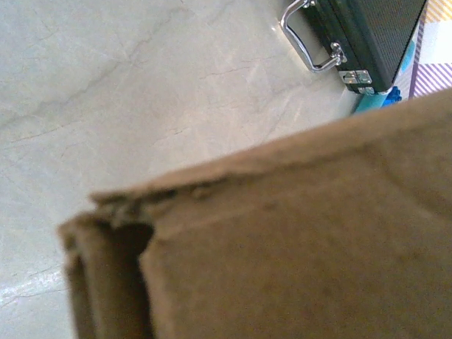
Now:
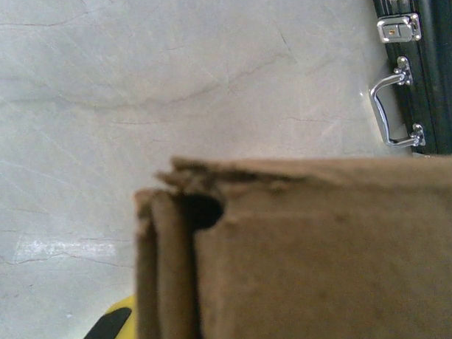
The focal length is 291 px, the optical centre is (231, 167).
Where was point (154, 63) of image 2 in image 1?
[31, 61]
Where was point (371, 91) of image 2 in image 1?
[281, 22]
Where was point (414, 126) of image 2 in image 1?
[332, 45]
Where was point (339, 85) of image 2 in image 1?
[247, 25]
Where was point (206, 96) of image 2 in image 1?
[108, 79]
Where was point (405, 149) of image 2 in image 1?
[331, 70]
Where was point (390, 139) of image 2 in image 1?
[314, 65]
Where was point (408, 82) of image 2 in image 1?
[312, 2]
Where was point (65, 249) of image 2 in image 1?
[17, 292]
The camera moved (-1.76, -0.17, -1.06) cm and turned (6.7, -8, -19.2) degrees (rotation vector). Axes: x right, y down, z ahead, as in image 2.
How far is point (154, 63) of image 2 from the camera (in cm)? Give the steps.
Match in image 1: (31, 61)
Lens distortion: small
Without the rotation = (31, 61) rotated by (-6.7, 8, 19.2) degrees = (126, 57)
Shift in x = 126 − 154 = -28 px
Pixels from centre = 126 − 231 = -105 px
Depth = (focal length × move right − pixels from centre × move ahead) / shift = (291 × (-1.76) − (-105) × (-1.06)) / (-28) = (-512.16 − 111.3) / (-28) = -623.46 / (-28) = 22.3 cm
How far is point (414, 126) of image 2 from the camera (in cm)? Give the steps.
Match in image 1: (332, 45)
Lens distortion: small
Without the rotation = (332, 45) rotated by (-6.7, 8, 19.2) degrees = (406, 123)
Shift in x = 406 − 414 = -8 px, too small to triangulate
Depth by eye ≈ 35.5 cm
